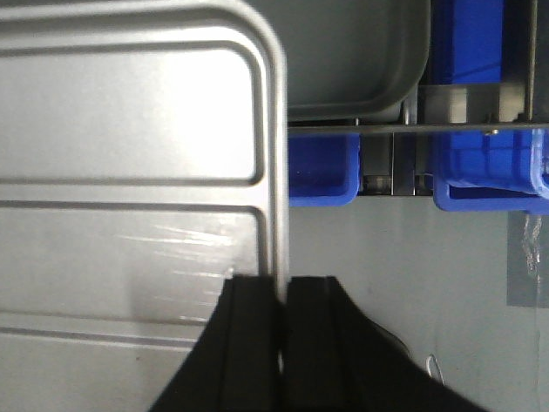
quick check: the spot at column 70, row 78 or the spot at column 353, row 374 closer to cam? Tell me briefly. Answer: Closer: the spot at column 353, row 374
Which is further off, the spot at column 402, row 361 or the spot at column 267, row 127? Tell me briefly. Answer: Probably the spot at column 267, row 127.
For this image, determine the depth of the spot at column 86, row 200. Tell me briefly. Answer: 147 millimeters, roughly.
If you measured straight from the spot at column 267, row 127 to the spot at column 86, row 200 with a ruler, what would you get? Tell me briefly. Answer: Roughly 67 millimeters.
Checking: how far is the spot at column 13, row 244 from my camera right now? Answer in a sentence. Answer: It's roughly 154 millimeters from the lens.
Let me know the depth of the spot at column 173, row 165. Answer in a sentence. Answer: The spot at column 173, row 165 sits about 139 millimeters away.
